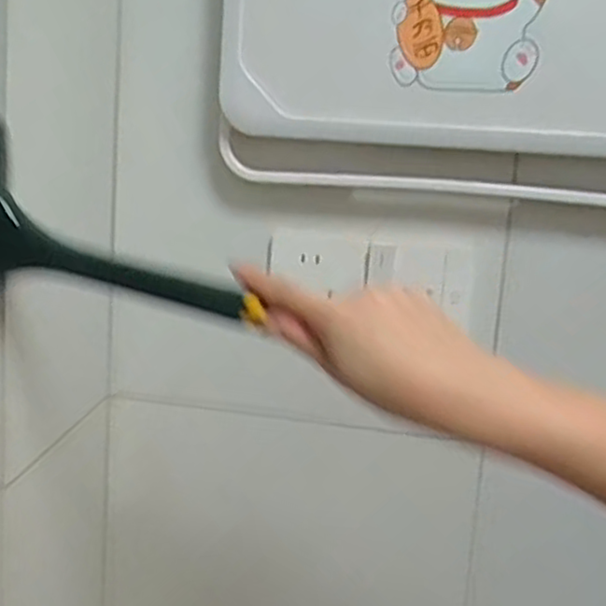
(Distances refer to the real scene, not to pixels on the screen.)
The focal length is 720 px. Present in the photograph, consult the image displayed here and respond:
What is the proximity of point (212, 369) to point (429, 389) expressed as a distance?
1.147ft

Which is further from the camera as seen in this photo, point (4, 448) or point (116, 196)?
point (116, 196)

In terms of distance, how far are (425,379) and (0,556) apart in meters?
0.35

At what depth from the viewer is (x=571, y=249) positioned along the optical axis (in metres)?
0.62

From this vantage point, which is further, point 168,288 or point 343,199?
point 343,199

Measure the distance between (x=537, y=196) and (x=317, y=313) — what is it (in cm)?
27.9

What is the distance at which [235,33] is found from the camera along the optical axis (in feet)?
1.88

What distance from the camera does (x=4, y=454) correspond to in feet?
1.66

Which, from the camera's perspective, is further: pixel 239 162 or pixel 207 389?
pixel 207 389

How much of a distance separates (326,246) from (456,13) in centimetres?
21.5

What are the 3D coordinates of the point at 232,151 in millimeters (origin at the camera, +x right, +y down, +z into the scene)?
(-61, -131, 607)

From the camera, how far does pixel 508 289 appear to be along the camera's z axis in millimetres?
641

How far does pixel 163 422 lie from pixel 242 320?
0.31 m

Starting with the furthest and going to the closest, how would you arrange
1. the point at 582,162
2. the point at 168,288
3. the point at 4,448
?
1. the point at 582,162
2. the point at 4,448
3. the point at 168,288

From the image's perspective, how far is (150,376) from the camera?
2.271 ft

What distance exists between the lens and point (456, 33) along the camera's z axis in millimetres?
548

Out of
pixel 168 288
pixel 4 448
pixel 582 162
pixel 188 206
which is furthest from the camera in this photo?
pixel 188 206

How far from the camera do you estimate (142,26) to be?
61.3 centimetres

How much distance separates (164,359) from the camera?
0.69m

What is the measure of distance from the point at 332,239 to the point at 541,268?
0.18 meters

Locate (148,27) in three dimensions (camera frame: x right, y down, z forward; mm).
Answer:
(-137, -245, 612)

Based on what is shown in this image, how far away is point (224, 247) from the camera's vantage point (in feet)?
2.09

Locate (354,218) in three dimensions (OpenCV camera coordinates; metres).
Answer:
(0.043, -0.074, 0.624)
